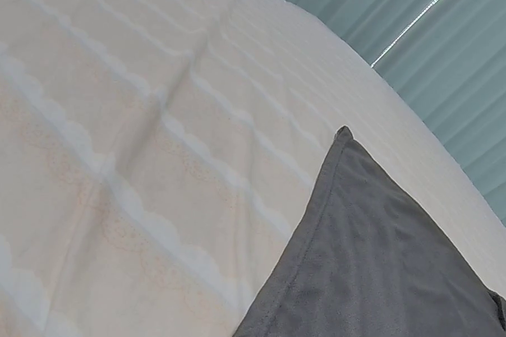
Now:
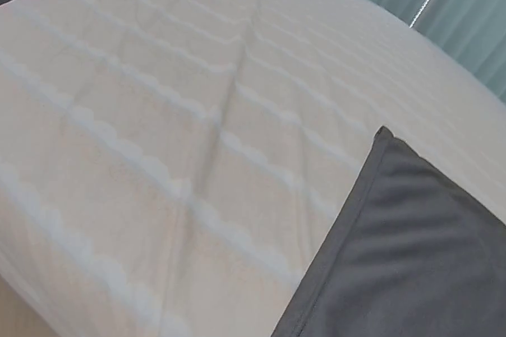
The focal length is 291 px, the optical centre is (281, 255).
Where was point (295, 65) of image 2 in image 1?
[256, 69]
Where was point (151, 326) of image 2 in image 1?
[33, 330]
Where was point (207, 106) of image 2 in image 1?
[153, 85]
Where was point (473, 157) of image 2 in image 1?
[419, 192]
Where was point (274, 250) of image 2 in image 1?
[202, 253]
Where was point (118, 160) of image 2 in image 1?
[36, 120]
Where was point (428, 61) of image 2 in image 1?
[383, 99]
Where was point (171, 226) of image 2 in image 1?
[80, 205]
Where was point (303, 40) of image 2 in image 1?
[268, 50]
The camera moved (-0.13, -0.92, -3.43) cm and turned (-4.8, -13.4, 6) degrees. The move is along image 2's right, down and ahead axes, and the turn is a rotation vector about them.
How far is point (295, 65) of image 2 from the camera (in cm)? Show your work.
Same point in image 1: (256, 69)
Lens distortion: too large to triangulate
Depth by eye ≈ 35.0 cm
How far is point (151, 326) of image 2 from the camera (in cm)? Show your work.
Same point in image 1: (33, 330)
Lens distortion: too large to triangulate
Depth by eye ≈ 16.0 cm
